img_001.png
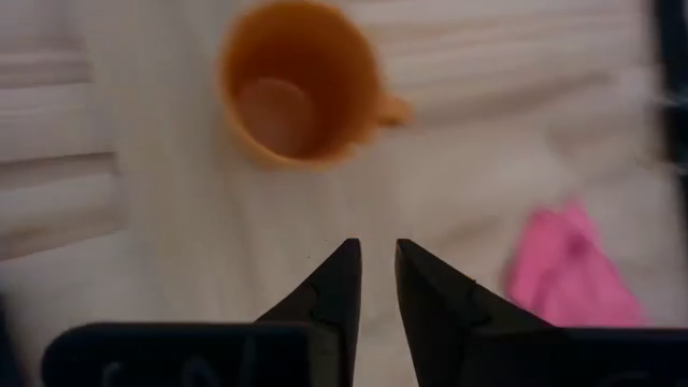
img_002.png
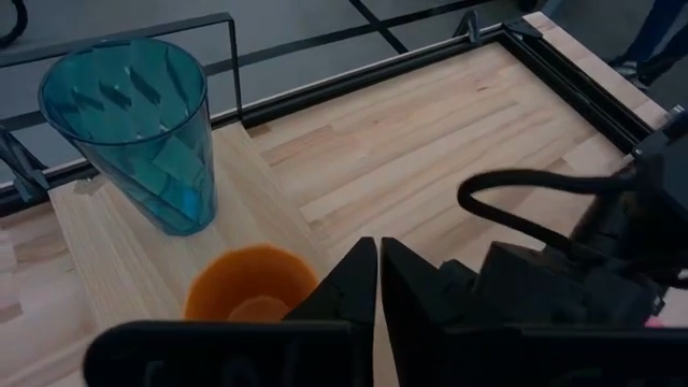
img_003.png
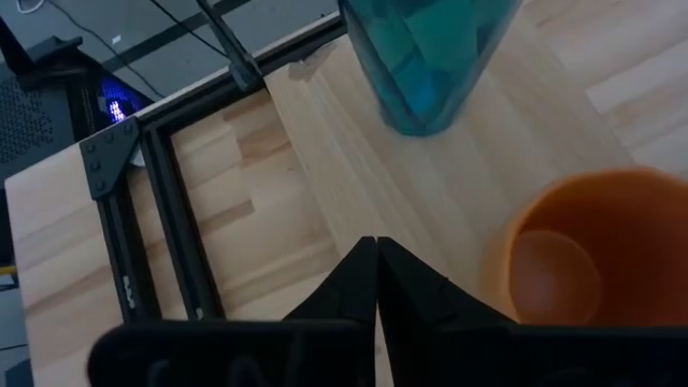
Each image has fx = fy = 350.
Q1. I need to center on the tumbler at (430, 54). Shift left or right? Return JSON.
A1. {"value": "right"}

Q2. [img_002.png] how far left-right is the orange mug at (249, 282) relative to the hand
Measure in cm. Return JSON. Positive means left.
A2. {"left_cm": 8.9}

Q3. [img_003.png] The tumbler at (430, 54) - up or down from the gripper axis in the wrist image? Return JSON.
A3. {"value": "up"}

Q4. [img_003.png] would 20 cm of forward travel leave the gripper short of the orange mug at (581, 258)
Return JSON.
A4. {"value": false}

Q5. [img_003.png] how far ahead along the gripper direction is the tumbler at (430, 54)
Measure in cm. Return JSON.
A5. {"value_cm": 5.5}

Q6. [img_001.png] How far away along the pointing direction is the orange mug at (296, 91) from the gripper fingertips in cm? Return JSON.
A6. {"value_cm": 18.6}

